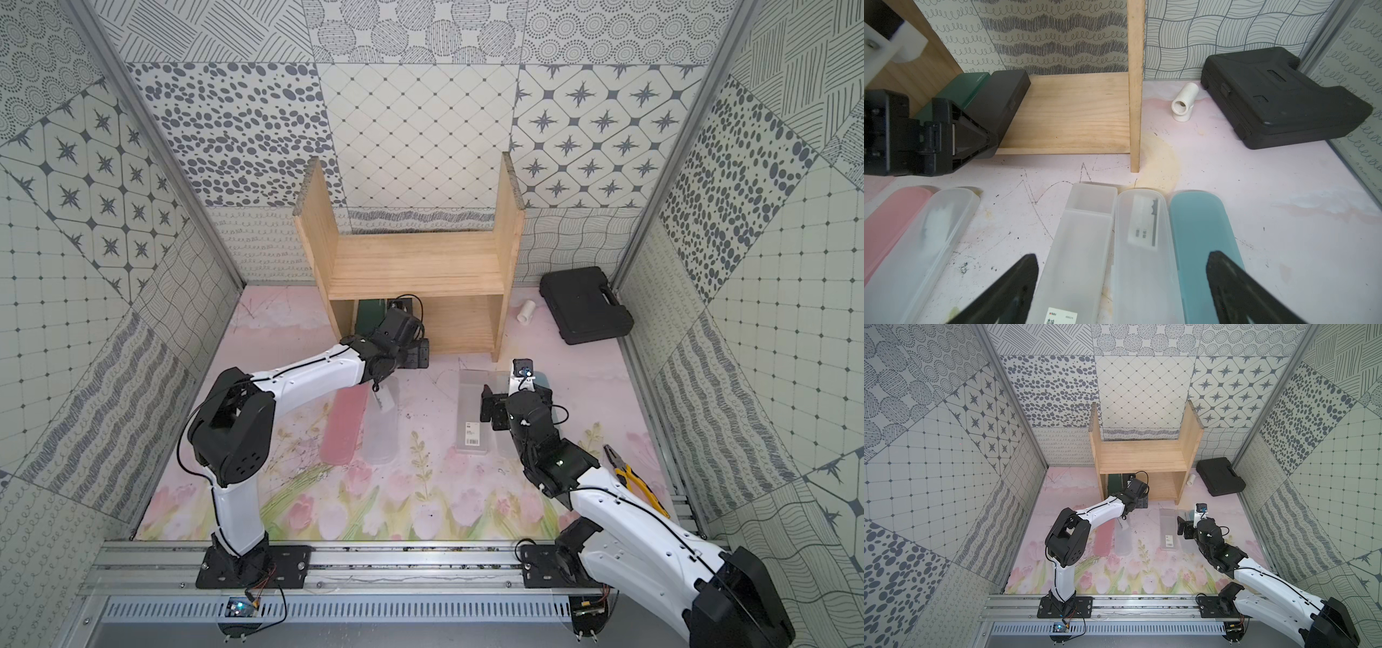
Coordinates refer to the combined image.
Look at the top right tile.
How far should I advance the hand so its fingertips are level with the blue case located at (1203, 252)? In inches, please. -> 3.6 in.
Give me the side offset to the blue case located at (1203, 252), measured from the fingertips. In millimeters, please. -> Right: 102 mm.
